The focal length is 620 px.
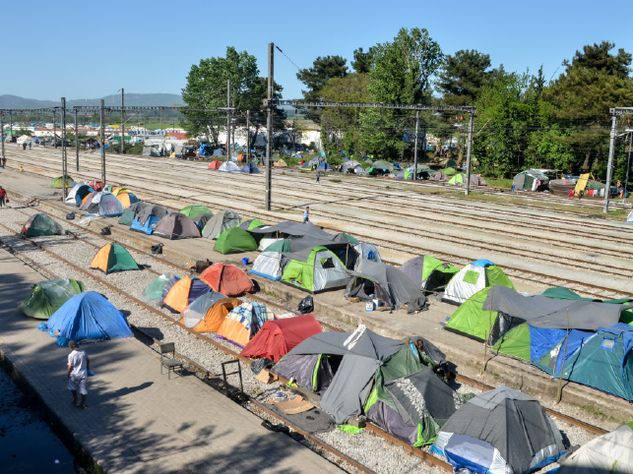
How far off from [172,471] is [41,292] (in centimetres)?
971

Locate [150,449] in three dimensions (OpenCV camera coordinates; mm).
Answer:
(-2888, 3701, 10518)

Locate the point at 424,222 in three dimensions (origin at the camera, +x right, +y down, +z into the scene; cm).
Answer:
(593, -78, 3454)

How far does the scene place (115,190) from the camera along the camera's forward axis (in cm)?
3790

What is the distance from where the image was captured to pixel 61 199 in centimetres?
3976

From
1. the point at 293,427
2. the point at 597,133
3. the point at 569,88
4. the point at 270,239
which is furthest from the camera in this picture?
the point at 569,88

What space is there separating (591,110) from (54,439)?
5129 cm

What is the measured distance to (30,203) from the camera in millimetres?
39308

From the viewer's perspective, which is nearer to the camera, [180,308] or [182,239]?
[180,308]

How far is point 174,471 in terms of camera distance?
32.4 feet

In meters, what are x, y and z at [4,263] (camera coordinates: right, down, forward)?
(-12.40, 1.04, 23.76)

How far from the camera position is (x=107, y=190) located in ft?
124

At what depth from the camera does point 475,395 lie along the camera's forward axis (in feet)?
37.4

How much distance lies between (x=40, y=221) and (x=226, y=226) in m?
9.26

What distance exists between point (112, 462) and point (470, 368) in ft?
29.0

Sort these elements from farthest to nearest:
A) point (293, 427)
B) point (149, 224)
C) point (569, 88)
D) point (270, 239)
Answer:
point (569, 88) → point (149, 224) → point (270, 239) → point (293, 427)

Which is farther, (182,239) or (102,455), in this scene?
(182,239)

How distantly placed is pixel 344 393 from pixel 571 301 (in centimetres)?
685

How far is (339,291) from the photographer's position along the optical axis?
20.6m

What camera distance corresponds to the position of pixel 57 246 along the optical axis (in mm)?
27170

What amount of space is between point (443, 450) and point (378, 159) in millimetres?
56562

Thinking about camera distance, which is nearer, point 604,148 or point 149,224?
point 149,224

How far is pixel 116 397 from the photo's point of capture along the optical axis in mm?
12609
